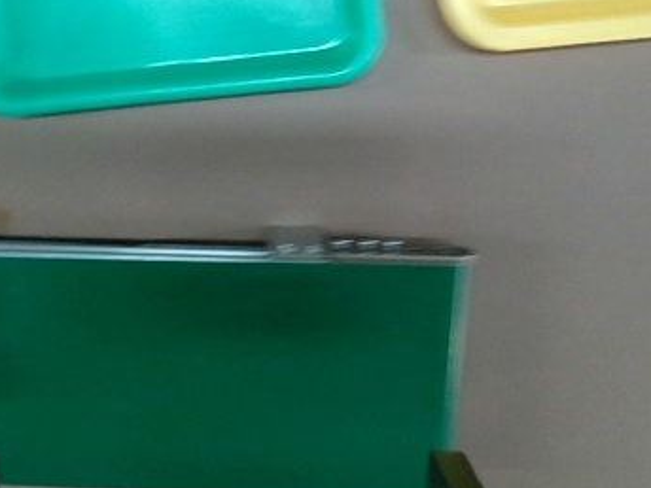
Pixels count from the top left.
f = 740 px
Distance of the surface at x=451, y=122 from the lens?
46.0 cm
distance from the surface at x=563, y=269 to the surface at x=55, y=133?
33.9 cm
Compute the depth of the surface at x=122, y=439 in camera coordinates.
43.6 cm
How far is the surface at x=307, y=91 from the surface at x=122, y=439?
23.9 cm
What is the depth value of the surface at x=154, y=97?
42.7 cm
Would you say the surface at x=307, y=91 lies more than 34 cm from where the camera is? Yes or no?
Yes
